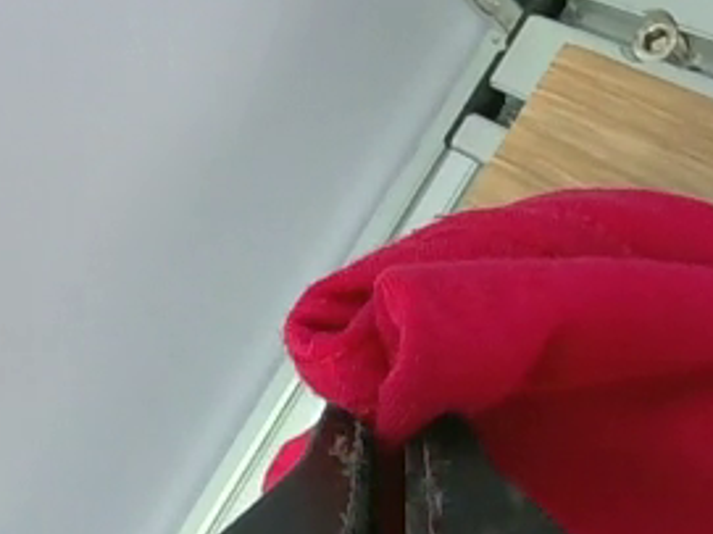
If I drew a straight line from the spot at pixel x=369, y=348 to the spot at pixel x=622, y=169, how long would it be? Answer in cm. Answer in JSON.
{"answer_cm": 10}
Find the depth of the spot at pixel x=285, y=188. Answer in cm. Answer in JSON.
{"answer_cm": 29}
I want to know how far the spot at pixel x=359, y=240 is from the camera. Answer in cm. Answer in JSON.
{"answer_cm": 30}
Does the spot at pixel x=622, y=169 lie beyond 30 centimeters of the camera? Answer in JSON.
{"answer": false}
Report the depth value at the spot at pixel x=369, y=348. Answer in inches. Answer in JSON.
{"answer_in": 5}
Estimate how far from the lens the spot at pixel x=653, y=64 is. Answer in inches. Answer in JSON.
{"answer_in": 9}
